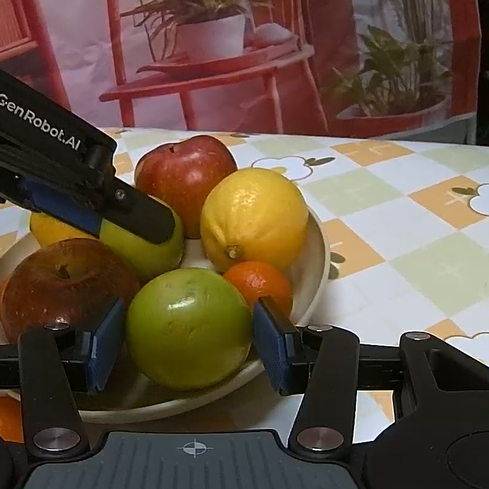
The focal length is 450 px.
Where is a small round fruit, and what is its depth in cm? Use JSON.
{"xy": [188, 321], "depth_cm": 13.4}
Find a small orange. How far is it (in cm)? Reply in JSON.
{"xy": [255, 277], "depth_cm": 18.7}
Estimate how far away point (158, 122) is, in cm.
92.3
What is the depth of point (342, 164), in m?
0.340
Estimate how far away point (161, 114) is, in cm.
91.6
